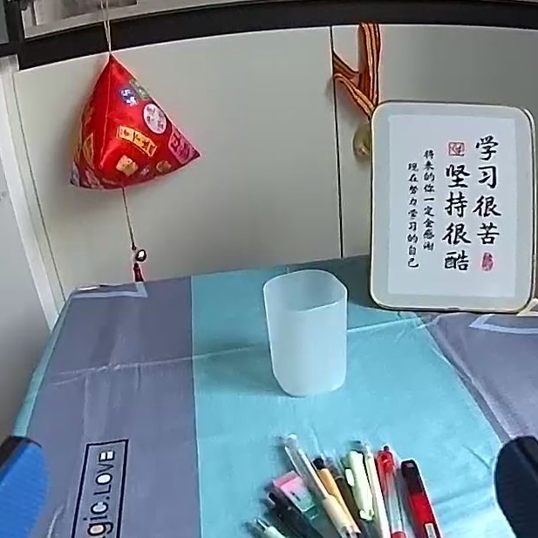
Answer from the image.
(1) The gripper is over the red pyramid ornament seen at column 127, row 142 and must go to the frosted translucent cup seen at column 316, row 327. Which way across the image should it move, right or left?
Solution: Right
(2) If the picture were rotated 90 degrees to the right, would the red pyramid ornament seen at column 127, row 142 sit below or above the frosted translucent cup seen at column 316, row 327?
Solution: Above
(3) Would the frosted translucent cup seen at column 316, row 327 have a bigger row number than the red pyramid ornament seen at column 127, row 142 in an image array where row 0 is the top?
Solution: Yes
